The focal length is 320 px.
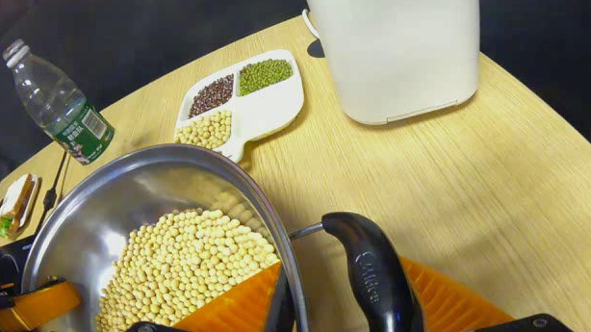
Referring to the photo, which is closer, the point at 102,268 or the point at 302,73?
the point at 102,268

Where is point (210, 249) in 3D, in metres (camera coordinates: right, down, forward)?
(-0.060, 0.067, 0.204)

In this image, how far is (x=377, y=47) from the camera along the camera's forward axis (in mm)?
167

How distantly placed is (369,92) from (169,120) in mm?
264

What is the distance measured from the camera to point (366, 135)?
9.12 inches

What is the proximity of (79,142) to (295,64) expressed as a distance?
242 mm

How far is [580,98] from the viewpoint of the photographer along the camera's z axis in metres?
0.372

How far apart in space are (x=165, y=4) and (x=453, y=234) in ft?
1.808

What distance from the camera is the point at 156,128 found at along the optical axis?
363 mm

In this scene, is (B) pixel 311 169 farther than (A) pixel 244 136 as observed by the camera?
No

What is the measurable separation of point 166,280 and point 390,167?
0.620 ft

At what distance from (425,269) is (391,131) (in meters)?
0.134

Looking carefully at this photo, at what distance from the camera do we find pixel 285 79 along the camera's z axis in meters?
0.300

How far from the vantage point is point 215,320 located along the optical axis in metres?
0.095

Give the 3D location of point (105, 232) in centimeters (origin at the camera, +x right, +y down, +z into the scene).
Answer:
(-16.1, 6.8, 22.0)

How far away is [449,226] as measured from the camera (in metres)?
0.162

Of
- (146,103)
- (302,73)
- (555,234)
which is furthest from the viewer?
(146,103)

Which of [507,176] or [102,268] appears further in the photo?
[102,268]

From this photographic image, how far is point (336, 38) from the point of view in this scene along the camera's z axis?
17.0 cm

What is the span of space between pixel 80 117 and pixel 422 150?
0.302 m

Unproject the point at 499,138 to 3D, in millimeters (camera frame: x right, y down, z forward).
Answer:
(142, -18, 181)

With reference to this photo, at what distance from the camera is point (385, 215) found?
7.28 inches

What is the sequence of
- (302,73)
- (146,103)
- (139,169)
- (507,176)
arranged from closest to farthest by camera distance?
(507,176) < (139,169) < (302,73) < (146,103)
